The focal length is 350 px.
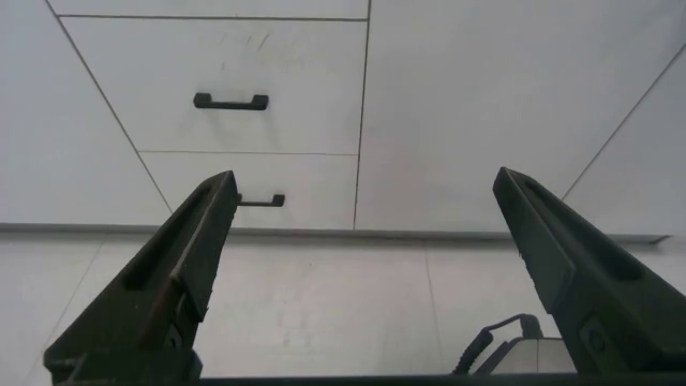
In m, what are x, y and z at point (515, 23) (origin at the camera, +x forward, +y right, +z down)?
(0.407, 0.207, -0.205)

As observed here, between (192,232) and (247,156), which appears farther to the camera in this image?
(247,156)

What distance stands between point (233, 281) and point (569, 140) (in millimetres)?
694

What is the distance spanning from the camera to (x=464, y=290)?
0.776 m

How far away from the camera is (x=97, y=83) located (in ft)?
1.569

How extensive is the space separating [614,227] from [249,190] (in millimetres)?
771

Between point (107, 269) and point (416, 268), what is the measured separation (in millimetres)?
687

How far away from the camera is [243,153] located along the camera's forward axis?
0.580 metres

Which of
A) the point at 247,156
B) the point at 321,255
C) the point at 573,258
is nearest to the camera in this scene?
the point at 573,258

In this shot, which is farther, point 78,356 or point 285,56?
point 285,56

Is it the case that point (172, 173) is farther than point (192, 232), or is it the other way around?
point (172, 173)

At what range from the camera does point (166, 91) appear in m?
0.490

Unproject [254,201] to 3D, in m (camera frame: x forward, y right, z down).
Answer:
(0.678, -0.163, 0.006)

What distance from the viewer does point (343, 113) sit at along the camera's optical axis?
512 mm

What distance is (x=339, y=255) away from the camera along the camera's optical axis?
0.819 metres

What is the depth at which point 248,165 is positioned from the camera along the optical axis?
603 mm

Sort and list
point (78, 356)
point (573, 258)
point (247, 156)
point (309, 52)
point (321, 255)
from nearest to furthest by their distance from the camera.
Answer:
point (78, 356)
point (573, 258)
point (309, 52)
point (247, 156)
point (321, 255)

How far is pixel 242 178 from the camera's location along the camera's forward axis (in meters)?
0.630

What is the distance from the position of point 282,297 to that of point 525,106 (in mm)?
580

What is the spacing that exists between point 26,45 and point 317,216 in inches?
19.71

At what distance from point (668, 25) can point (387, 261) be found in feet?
1.982

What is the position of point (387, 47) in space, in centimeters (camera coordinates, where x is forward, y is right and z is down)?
(43.3, 6.0, -18.6)

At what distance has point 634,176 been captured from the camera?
2.028 feet
